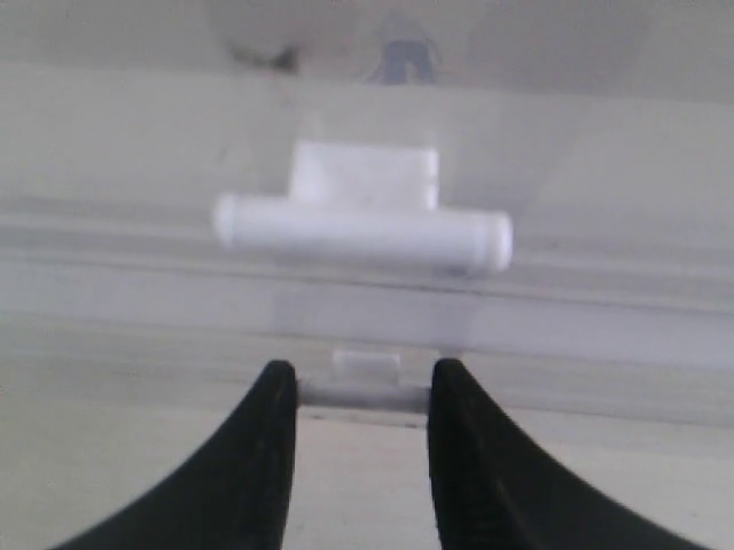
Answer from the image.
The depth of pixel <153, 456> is 15.1 cm.
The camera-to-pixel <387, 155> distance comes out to 5.9 cm.
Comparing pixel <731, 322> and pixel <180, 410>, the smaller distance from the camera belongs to pixel <731, 322>.
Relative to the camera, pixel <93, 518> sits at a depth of 14.4 cm.
